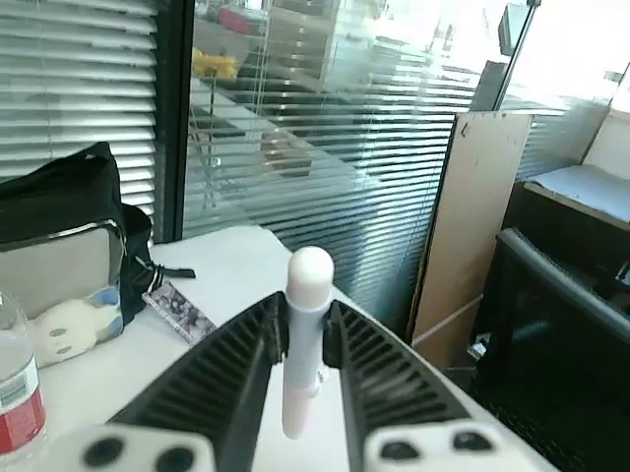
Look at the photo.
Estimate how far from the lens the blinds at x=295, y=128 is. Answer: about 0.905m
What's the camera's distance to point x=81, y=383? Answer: about 0.507m
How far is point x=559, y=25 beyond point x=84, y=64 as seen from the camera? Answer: about 0.705m
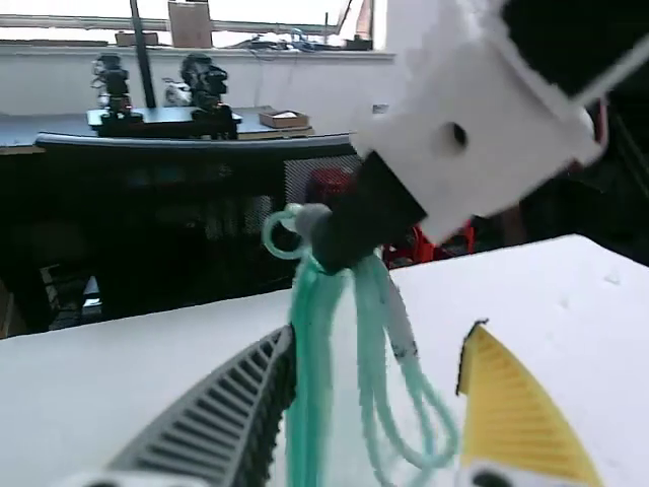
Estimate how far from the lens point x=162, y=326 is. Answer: about 0.555m
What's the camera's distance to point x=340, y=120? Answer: about 2.439m
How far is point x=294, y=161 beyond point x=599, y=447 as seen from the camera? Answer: about 0.270m
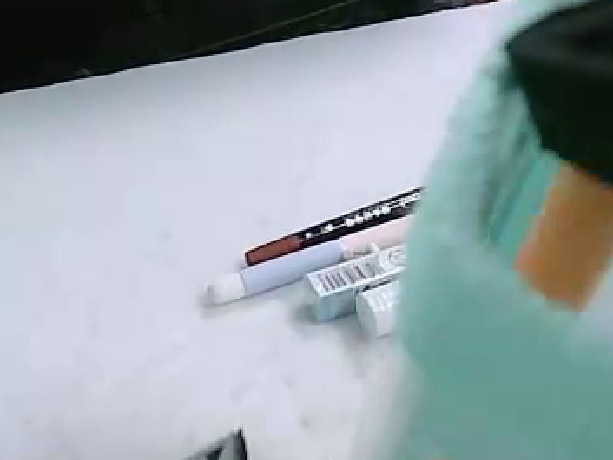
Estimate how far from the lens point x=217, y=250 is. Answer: about 0.377m
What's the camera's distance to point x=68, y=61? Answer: about 0.686m
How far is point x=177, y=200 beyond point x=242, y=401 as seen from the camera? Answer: about 0.099m
